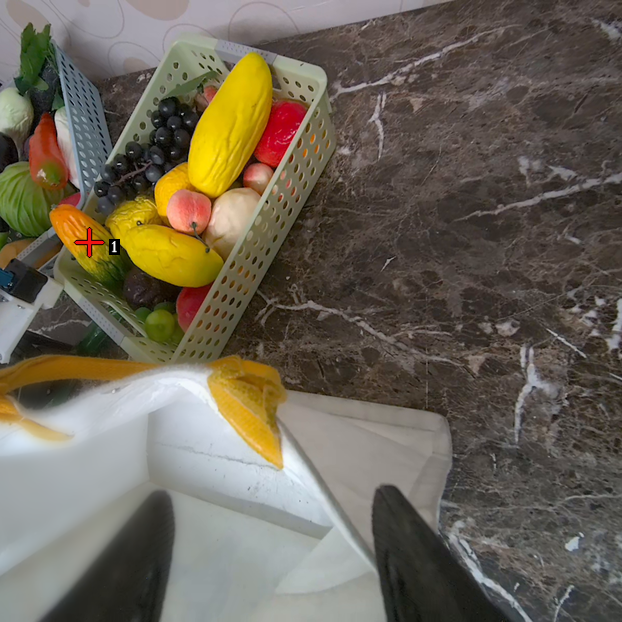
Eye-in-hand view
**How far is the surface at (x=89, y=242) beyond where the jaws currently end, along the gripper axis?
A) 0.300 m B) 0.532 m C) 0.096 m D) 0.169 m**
A

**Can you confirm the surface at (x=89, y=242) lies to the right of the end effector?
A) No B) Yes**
A

